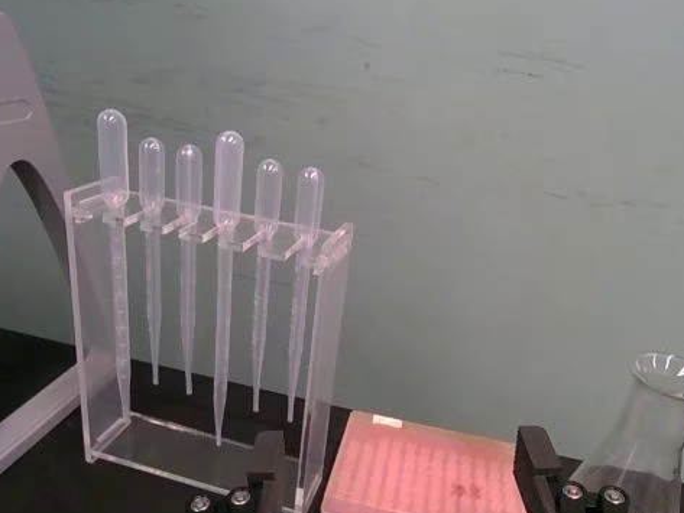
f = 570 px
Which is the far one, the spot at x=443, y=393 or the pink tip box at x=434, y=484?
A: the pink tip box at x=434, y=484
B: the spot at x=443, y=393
B
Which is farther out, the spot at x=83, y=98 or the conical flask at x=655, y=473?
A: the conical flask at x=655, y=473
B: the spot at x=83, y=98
B
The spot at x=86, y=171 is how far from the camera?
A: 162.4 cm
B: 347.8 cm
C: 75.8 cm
C
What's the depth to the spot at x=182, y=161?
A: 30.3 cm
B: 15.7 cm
A
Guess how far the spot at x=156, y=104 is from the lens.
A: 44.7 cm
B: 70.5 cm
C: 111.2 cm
B
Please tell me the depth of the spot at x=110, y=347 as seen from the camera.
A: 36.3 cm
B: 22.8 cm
A
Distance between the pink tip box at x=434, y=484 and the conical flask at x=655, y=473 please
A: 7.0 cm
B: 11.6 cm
B
